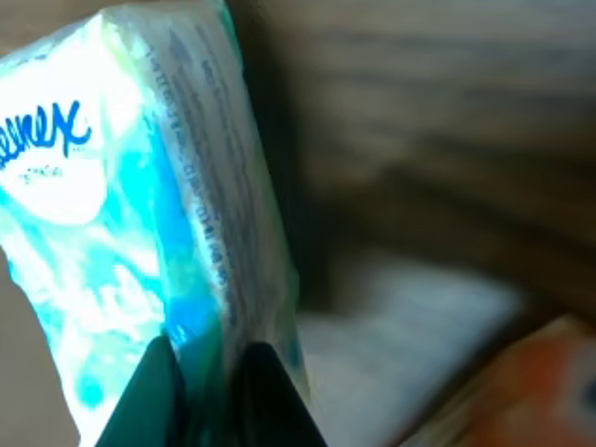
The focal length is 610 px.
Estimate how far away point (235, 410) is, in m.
0.076
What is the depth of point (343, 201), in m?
0.102
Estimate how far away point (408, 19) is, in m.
0.084
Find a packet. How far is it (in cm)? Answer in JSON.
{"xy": [94, 126], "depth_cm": 8.0}
